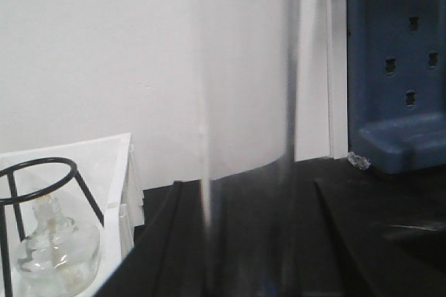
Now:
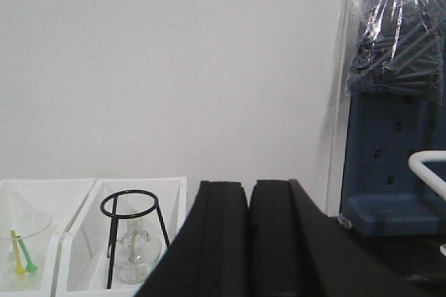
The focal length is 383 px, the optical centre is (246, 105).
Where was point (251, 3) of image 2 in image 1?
out of view
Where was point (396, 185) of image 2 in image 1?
[418, 103]
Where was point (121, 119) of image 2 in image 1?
[22, 65]
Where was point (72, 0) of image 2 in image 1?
out of view
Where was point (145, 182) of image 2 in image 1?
[71, 147]
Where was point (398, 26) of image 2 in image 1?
out of view
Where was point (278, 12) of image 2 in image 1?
out of view
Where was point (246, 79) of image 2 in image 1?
out of view
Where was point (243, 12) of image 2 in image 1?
out of view
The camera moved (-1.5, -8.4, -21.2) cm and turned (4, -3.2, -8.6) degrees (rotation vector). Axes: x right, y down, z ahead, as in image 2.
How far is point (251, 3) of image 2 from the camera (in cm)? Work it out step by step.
Same point in image 1: out of view, so can't triangulate
Depth by eye ≈ 70.6 cm
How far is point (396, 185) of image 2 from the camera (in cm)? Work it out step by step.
Same point in image 1: (418, 103)
Lens distortion: small
Corrected for the turn = (418, 103) rotated by (-4, 3.2, 8.6) degrees = (441, 158)
Parallax in x = 441 − 396 = 45 px
Pixels from centre = 441 − 246 = 195 px
Depth = (focal length × move right − pixels from centre × move ahead) / parallax = (383 × (-1.5) − 195 × (-21.2)) / 45 = (-574.5 − (-4134)) / 45 = 3559.5 / 45 = 79.1 cm
